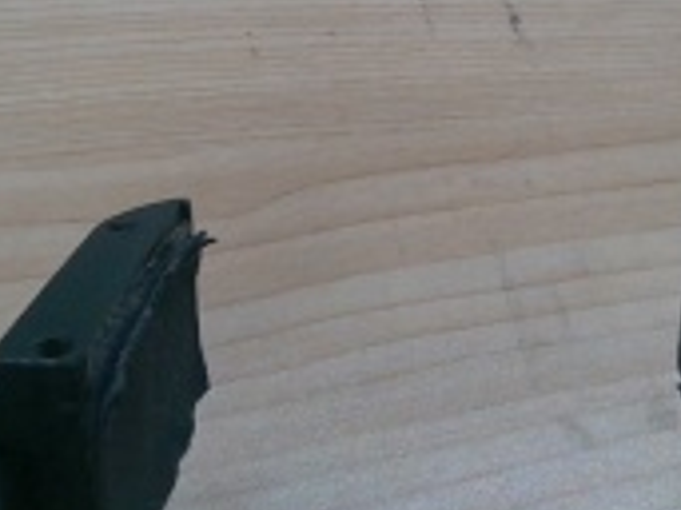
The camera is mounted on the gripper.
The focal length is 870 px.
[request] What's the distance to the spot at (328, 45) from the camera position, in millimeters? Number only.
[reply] 210
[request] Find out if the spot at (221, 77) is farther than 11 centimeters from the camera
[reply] yes
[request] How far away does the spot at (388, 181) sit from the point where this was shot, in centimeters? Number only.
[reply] 18.8
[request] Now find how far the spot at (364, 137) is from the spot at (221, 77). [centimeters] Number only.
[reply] 3.7
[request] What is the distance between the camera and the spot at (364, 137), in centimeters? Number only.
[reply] 19.5
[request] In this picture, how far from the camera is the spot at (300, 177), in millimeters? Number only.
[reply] 187
